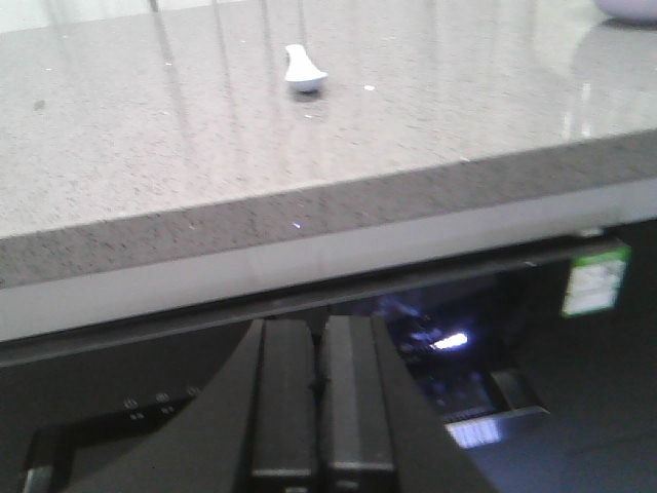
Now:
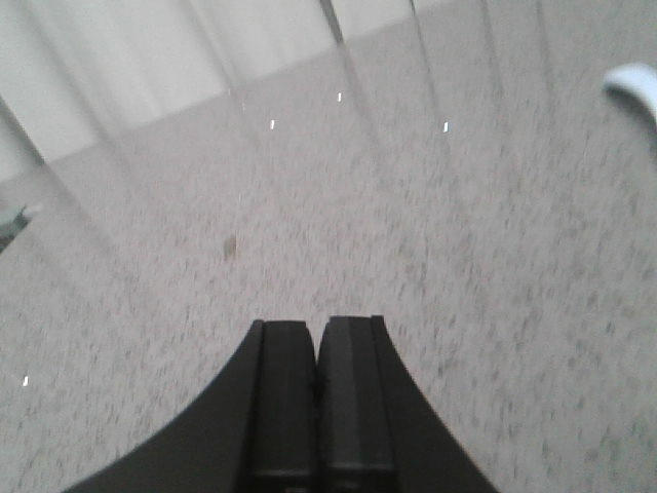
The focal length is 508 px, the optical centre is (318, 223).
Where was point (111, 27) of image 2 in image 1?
out of view
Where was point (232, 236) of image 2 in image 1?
[39, 100]
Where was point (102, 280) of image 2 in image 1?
out of view
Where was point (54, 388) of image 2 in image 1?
out of view
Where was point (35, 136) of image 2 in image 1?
out of view
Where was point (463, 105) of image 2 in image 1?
[215, 52]
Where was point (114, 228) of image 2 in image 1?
out of view
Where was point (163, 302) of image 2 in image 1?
out of view
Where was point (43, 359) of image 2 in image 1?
out of view
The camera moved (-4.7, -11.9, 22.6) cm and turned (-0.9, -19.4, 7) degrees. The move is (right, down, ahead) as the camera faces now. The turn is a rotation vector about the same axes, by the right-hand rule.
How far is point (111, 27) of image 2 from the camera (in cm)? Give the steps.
Match in image 1: out of view, so can't triangulate
Estimated depth ≈ 67.2 cm
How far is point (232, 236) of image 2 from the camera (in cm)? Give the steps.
Match in image 1: (39, 100)
Lens distortion: small
Corrected for the turn = (39, 100) rotated by (0.9, 19.4, -7) degrees = (222, 127)
Parallax in y = 127 - 236 = -109 px
Pixels from centre = 127 - 223 = -96 px
Depth = (focal length * move down - pixels from centre * move ahead) / parallax = (508 * (-11.9) - (-96) * 22.6) / (-109) = (-6045.2 - (-2169.6)) / (-109) = -3875.6 / (-109) = 35.6 cm
